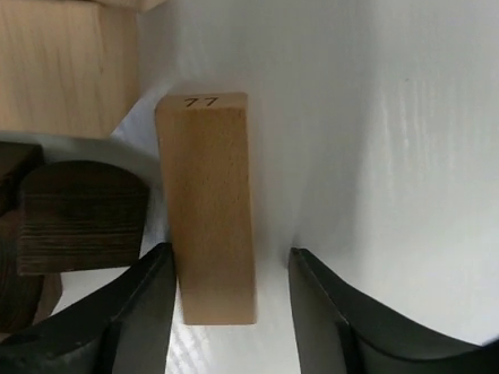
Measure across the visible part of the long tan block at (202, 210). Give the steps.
Real size ≈ 2.3 cm
Edge pixels: (169, 212), (251, 208)
Size in pixels = √((251 − 169)² + (212 − 208)²) = 82 px
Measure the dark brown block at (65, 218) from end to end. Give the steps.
Real size ≈ 3.3 cm
Edge pixels: (22, 218), (145, 218)
Size in pixels = 145 − 22 = 123 px
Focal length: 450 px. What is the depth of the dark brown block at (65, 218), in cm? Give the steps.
Distance from the camera = focal length × real size / size in pixels = 450 × 3.3 / 123 = 12.1 cm
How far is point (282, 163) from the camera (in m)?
0.133
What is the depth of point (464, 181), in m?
0.134
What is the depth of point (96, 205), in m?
0.124
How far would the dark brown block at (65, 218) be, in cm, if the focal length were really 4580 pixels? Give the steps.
Distance from the camera = focal length × real size / size in pixels = 4580 × 3.3 / 123 = 122.9 cm
